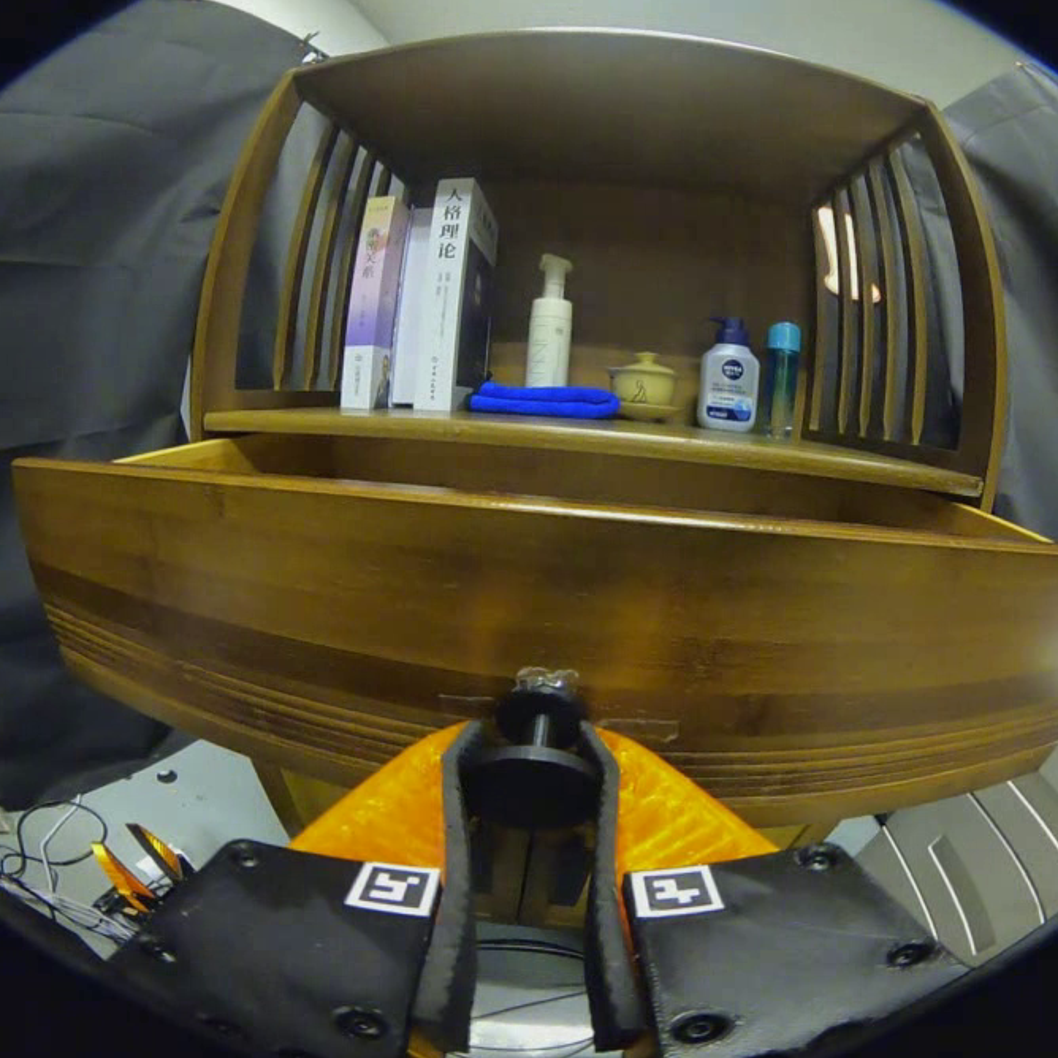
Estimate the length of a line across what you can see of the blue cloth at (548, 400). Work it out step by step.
Real size ≈ 13.1 cm
Opposite edges: (473, 396), (618, 405)
Size in pixels = √((618 − 473)² + (405 − 396)²) = 145 px
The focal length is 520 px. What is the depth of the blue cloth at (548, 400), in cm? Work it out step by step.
Depth = focal length × real size ÷ size in pixels = 520 × 13.1 ÷ 145 = 47.0 cm
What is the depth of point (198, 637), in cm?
16.1
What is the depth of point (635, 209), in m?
0.54
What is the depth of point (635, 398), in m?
0.51
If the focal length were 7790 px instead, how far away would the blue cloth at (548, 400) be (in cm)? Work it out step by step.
Depth = focal length × real size ÷ size in pixels = 7790 × 13.1 ÷ 145 = 703.8 cm
